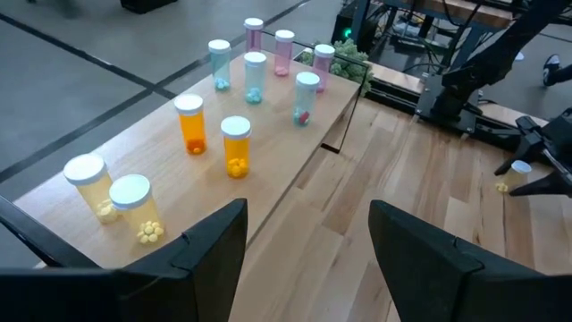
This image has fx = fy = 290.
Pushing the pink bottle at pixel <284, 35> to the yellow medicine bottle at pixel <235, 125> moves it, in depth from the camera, closer
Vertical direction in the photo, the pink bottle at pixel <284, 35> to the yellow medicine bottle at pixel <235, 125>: down.
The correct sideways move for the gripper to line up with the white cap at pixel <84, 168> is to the left.
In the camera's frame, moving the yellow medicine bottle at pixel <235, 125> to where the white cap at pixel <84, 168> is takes 10.1 cm left, 3.8 cm down and 5.2 cm back.
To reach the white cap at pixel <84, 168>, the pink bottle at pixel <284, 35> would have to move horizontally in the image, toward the left.
